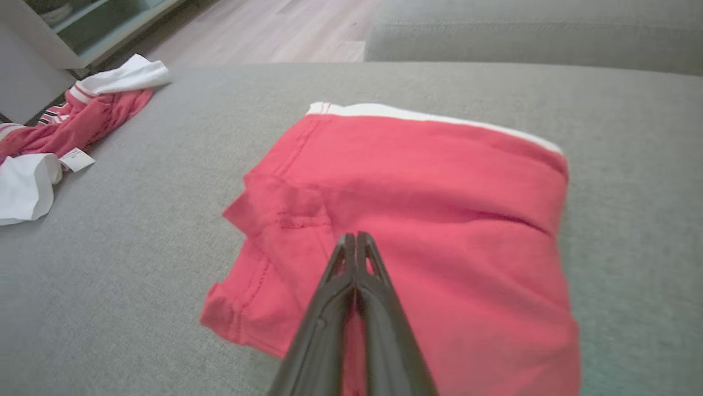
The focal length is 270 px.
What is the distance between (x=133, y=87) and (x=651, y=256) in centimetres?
55.4

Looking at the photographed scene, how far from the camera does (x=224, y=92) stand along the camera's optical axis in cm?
32.8

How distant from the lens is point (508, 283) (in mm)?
97

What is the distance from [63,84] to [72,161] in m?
2.110

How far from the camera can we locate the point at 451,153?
13.1cm

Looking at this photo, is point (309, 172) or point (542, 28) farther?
point (542, 28)

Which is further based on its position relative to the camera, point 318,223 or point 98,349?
point 98,349

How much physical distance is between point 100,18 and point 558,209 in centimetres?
238.7

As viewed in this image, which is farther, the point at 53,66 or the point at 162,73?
the point at 53,66

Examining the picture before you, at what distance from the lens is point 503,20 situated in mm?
358

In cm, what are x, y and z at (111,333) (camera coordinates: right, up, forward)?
(-16.7, -7.9, 18.1)

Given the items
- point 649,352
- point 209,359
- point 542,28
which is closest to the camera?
point 649,352

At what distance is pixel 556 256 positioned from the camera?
0.107 meters

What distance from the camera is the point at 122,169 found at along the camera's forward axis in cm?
28.3

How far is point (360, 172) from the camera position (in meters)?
0.131

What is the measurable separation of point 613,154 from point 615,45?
28.7cm

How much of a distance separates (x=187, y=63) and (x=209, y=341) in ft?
5.683

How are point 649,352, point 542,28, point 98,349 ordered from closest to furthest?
1. point 649,352
2. point 98,349
3. point 542,28

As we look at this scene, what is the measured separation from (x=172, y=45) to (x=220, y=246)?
6.973 ft

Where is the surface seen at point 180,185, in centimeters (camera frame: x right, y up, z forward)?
(-15.3, 3.1, 24.0)

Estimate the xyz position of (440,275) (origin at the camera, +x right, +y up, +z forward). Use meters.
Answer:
(0.035, -0.022, 0.106)

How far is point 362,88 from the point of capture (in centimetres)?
26.3

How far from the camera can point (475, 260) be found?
0.102 meters
